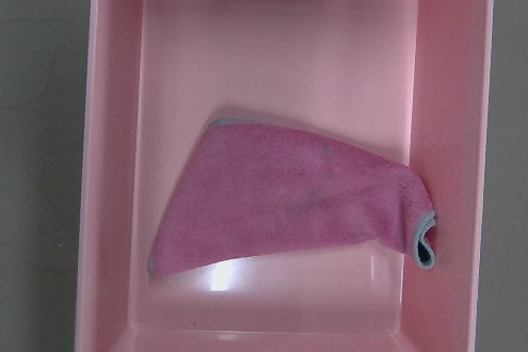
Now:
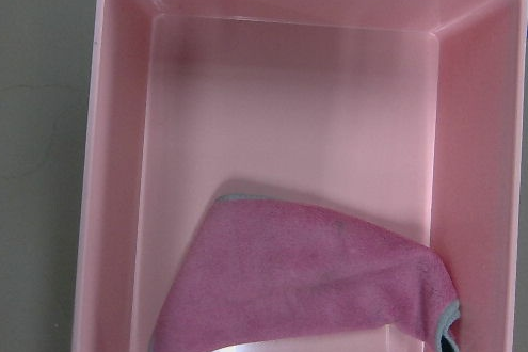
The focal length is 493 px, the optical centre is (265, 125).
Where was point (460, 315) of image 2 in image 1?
[435, 223]
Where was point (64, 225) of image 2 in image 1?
[66, 152]
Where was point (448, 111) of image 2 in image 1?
[426, 40]
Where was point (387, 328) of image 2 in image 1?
[370, 243]
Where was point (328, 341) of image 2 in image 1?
[314, 257]
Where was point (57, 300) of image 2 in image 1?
[61, 221]
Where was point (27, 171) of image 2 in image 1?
[29, 100]
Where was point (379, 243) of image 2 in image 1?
[361, 164]
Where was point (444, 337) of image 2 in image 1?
[420, 243]
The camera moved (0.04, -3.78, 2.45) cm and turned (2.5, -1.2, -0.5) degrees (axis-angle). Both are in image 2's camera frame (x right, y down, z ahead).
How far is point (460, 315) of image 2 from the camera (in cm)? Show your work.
In image 1: (435, 223)
Lens distortion: small
With the camera's turn undone = (435, 223) rotated by (-2.5, 1.2, 0.5) degrees = (447, 248)
Disparity in y = 248 - 315 = -67 px
Pixels from centre = 248 - 125 = 123 px
Depth = (focal length * move down - pixels from centre * move ahead) / disparity = (493 * (-3.78) - 123 * 2.45) / (-67) = (-1863.54 - 301.35) / (-67) = -2164.89 / (-67) = 32.3 cm
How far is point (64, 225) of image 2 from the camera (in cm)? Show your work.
In image 1: (66, 152)
Lens distortion: small
With the camera's turn undone = (66, 152) rotated by (-2.5, 1.2, 0.5) degrees = (77, 172)
Disparity in y = 172 - 225 = -53 px
Pixels from centre = 172 - 125 = 47 px
Depth = (focal length * move down - pixels from centre * move ahead) / disparity = (493 * (-3.78) - 47 * 2.45) / (-53) = (-1863.54 - 115.15) / (-53) = -1978.69 / (-53) = 37.3 cm
